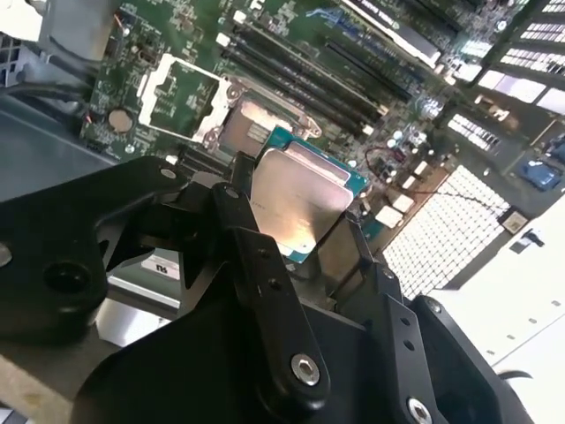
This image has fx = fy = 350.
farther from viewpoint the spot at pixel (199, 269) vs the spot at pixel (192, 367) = the spot at pixel (199, 269)
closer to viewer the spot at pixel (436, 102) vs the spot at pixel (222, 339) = the spot at pixel (222, 339)
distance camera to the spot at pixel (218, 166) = 34.2 centimetres
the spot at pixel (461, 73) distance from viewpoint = 30.4 centimetres
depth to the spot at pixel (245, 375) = 6.5 centimetres
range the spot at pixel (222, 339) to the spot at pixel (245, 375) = 0.9 centimetres
